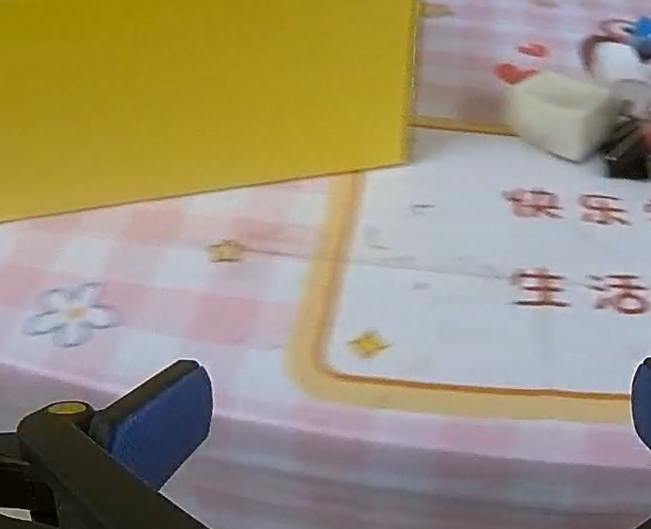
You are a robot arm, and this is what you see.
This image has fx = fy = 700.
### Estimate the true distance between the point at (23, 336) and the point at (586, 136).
30.1 centimetres

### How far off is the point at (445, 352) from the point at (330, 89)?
13.8 centimetres

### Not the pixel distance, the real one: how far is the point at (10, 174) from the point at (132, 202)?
6.5 centimetres

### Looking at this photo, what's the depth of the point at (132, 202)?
34.6 centimetres

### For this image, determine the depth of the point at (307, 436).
24.8 centimetres

